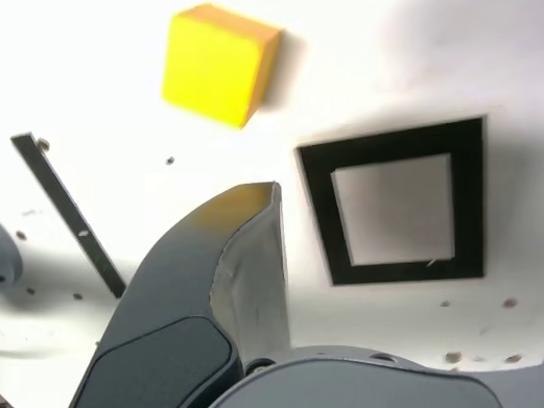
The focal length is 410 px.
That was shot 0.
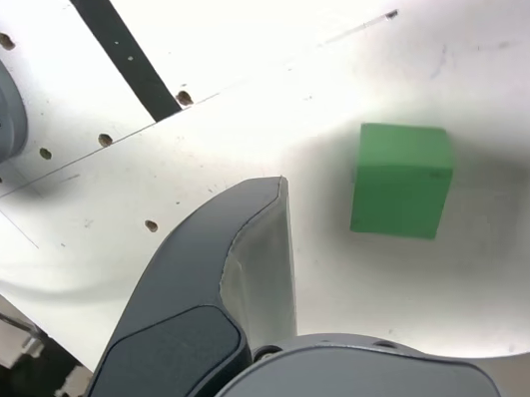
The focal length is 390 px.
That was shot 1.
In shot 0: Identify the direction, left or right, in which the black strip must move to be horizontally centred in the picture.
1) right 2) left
2)

